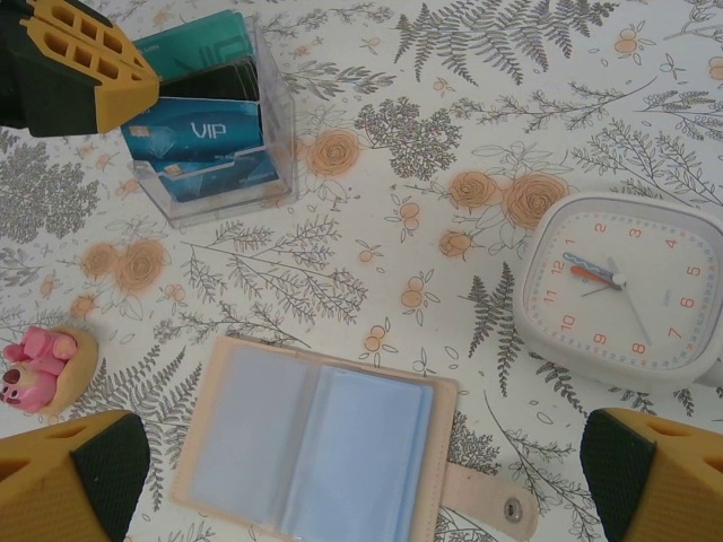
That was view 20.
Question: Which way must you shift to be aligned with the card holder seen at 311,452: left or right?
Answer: left

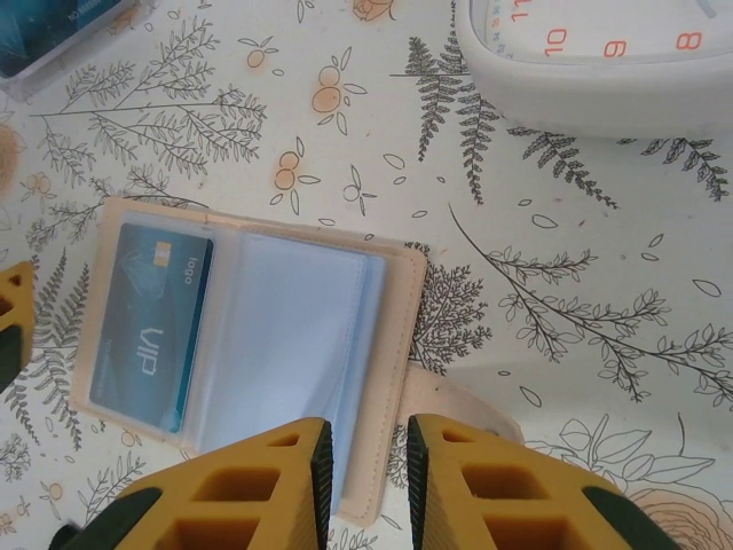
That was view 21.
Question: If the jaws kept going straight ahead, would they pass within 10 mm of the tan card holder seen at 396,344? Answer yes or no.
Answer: no

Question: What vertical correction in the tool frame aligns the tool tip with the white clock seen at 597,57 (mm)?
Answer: up 71 mm

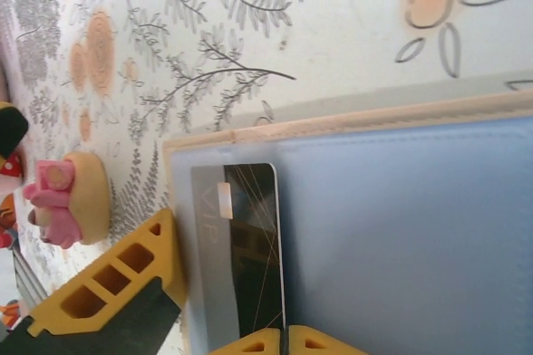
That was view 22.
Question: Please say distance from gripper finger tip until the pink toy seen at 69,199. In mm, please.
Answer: 182 mm

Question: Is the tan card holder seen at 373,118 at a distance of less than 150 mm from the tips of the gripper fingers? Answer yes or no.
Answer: yes

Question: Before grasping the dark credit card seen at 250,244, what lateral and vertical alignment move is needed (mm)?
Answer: left 11 mm, up 15 mm

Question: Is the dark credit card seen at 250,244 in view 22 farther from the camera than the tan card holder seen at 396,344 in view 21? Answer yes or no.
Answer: no

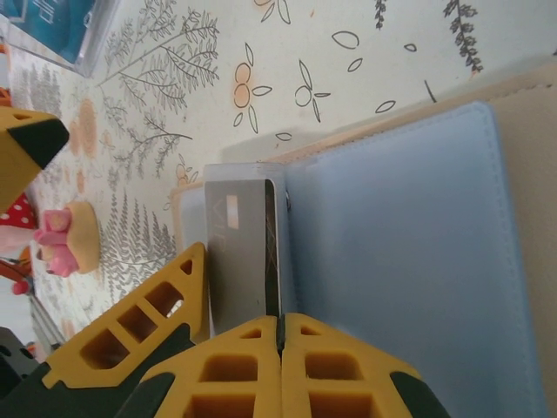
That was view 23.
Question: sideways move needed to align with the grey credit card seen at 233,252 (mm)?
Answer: left 16 mm

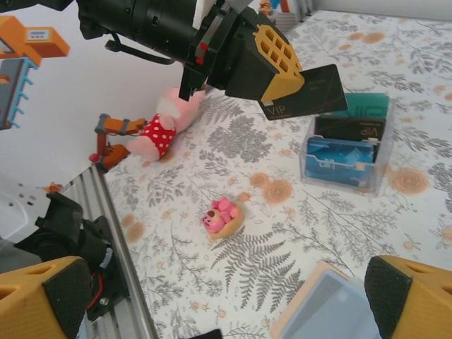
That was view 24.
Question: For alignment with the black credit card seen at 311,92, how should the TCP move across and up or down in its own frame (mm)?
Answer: right 78 mm, up 22 mm

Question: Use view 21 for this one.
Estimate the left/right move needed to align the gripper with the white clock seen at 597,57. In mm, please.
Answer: right 62 mm

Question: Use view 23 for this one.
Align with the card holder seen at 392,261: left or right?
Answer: right

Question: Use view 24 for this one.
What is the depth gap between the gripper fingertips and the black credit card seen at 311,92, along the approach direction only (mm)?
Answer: 196 mm

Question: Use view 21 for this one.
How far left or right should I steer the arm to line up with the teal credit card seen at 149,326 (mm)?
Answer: left 101 mm

